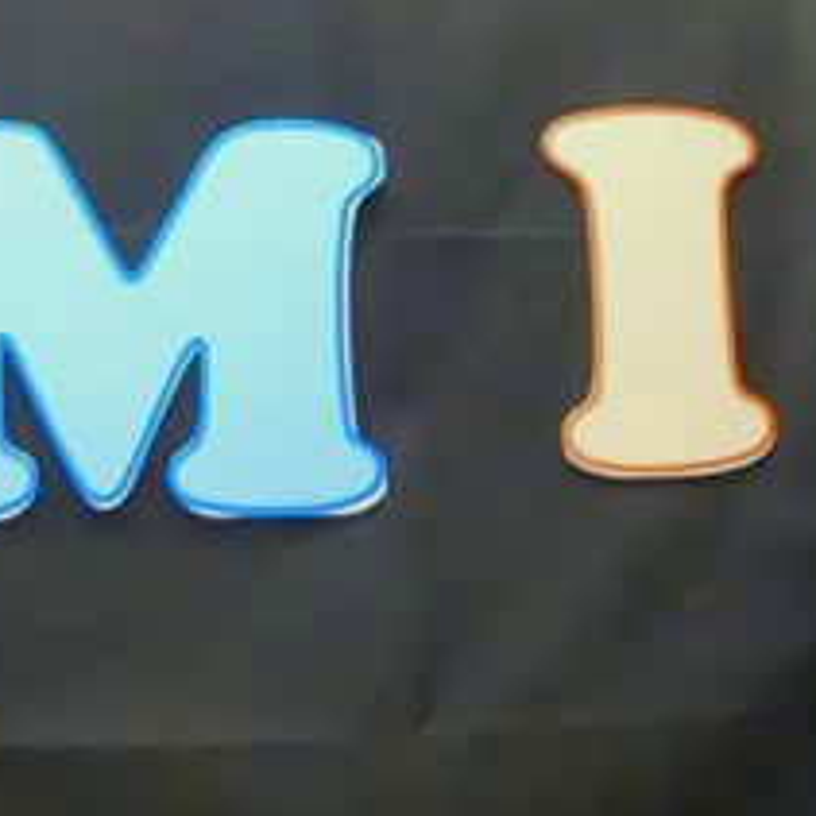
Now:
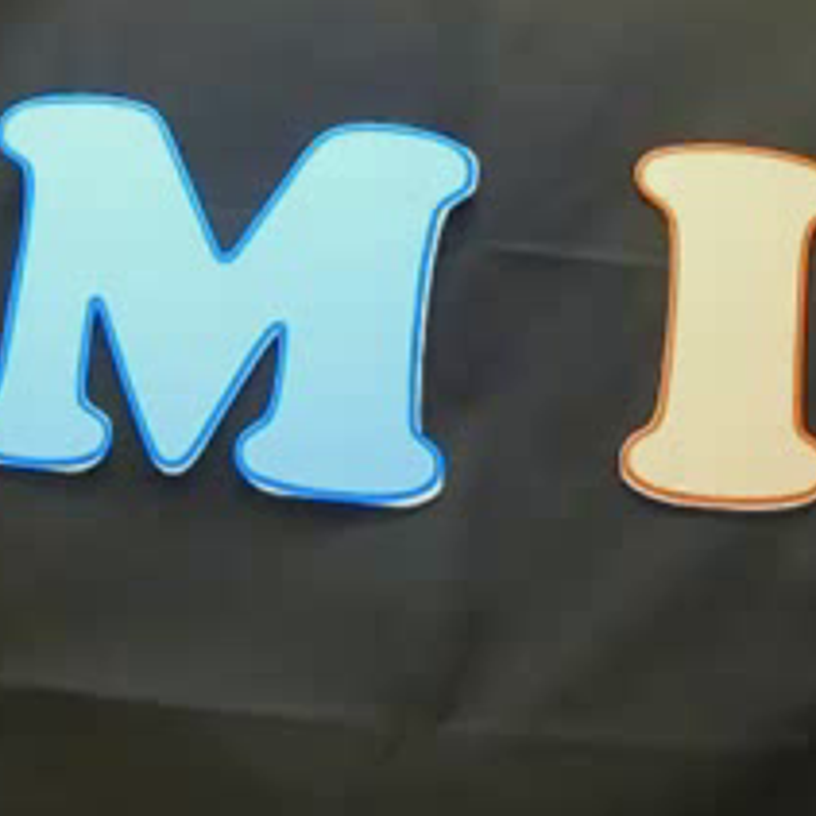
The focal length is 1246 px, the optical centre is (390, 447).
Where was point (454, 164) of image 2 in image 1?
[358, 154]
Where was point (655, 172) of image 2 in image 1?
[561, 142]
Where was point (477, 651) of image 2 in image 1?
[444, 651]
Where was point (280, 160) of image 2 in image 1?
[176, 169]
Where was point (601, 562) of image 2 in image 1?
[557, 546]
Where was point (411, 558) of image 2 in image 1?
[364, 565]
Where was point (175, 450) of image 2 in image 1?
[106, 483]
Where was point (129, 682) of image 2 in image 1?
[94, 725]
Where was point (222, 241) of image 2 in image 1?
[126, 260]
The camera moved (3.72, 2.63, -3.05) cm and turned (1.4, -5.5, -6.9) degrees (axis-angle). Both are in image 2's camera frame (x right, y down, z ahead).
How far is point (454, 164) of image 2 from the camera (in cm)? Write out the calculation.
Same point in image 1: (358, 154)
Lens distortion: too large to triangulate
Estimated depth ≈ 91.3 cm
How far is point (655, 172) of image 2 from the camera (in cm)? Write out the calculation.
Same point in image 1: (561, 142)
Lens distortion: too large to triangulate
Estimated depth ≈ 90.9 cm
